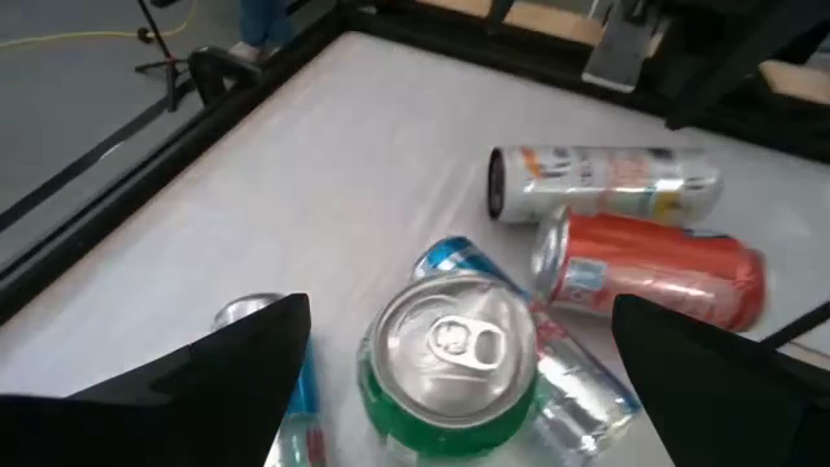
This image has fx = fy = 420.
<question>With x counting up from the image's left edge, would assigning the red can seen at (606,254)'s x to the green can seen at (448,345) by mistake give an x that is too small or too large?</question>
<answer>too large</answer>
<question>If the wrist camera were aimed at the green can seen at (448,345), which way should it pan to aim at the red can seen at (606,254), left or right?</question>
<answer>right</answer>
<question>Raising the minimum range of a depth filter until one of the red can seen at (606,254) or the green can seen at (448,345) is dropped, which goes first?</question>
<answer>the green can</answer>
